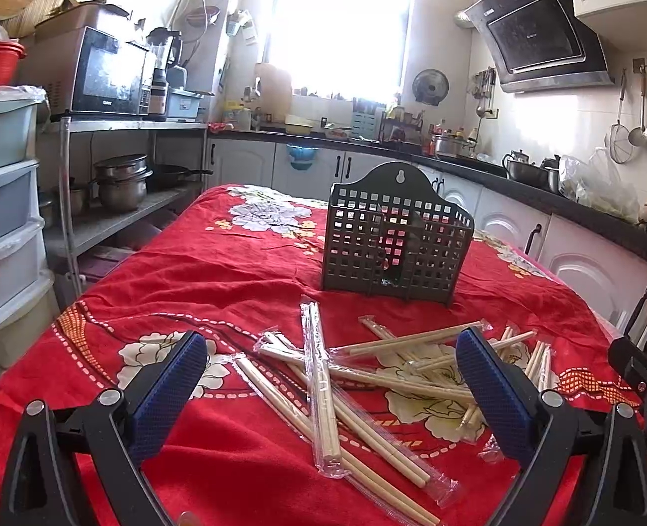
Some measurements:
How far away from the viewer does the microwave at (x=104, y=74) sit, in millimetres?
I'd say 620 mm.
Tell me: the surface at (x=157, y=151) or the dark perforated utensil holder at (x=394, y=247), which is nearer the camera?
The dark perforated utensil holder at (x=394, y=247) is closest.
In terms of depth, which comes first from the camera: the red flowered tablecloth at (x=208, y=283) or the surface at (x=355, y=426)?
The nearer one is the surface at (x=355, y=426).
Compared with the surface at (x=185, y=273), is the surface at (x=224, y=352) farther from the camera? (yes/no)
no
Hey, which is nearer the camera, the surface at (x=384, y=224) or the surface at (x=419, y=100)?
Closer: the surface at (x=384, y=224)
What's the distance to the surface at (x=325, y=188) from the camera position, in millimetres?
I'd say 1778 mm.
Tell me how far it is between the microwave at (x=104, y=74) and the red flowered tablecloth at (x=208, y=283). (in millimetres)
They're about 851 mm apart.
